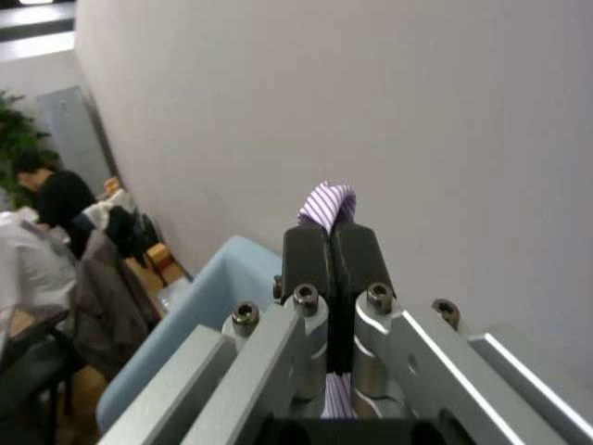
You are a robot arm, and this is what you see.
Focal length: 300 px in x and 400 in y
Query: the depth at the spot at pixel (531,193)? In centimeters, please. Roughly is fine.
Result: 43 centimeters
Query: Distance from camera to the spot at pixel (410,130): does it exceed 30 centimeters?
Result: yes
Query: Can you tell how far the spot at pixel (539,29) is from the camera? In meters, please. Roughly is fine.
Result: 0.36 meters
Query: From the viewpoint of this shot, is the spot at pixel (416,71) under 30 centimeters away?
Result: no
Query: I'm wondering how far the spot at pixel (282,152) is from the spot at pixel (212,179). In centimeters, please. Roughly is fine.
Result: 55 centimeters
